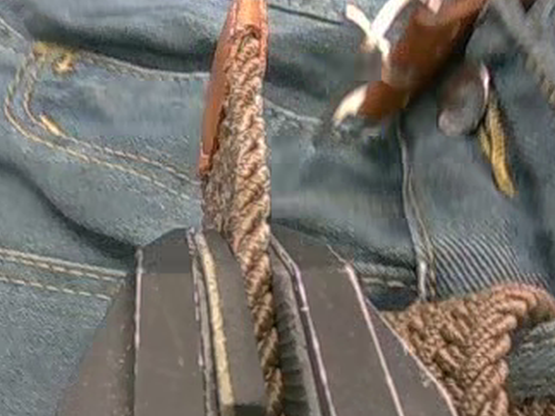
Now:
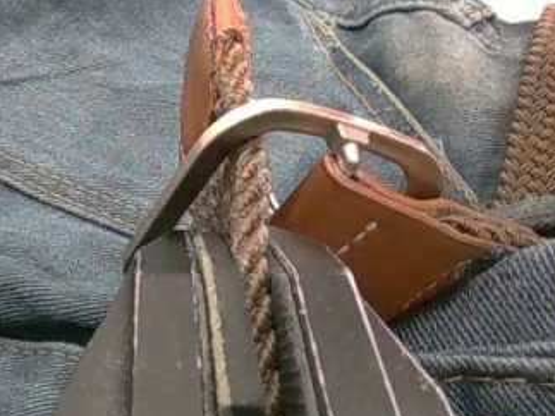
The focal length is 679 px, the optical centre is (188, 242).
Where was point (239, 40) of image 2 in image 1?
on the gripper
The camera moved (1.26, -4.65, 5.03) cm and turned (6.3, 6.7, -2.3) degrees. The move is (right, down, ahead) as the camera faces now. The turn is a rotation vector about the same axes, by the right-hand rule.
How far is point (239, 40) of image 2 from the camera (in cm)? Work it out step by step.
In image 1: it moves with the camera, so can't triangulate
Estimated depth ≈ 10.0 cm
